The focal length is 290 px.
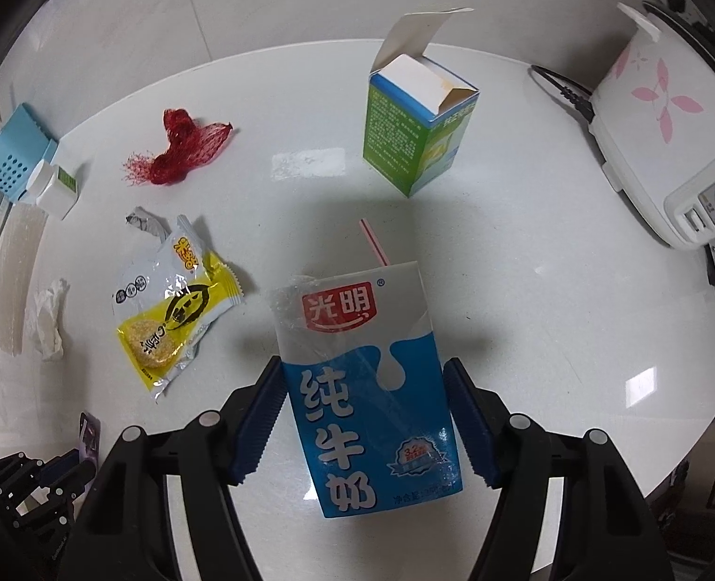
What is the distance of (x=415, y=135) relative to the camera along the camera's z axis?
5.19 inches

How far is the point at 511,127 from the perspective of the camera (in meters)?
0.21

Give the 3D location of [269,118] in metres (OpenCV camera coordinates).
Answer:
(-0.076, -0.146, 0.207)

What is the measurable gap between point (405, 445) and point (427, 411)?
0.02 metres

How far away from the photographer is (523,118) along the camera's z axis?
21.7cm

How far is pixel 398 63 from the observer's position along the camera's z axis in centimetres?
11.4

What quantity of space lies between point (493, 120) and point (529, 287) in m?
0.16

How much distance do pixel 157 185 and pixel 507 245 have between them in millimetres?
281

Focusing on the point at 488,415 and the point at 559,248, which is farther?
the point at 559,248

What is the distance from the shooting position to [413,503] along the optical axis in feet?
0.31

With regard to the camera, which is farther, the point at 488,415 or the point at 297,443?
the point at 297,443

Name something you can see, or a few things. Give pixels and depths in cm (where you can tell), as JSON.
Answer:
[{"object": "open green box", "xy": [412, 130], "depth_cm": 13.0}, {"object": "rice cooker", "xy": [657, 125]}, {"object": "red net", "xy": [182, 149]}, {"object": "yellow snack wrapper", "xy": [172, 313], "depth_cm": 15.1}]

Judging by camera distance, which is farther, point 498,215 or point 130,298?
point 498,215

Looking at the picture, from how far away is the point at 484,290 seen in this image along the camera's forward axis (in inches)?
6.77

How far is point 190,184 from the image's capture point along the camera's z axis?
0.624 feet

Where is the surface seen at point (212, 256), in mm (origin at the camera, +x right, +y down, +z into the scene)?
(-93, -22, 169)

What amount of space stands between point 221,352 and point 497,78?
0.38m

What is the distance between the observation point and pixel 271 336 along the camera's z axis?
0.16m
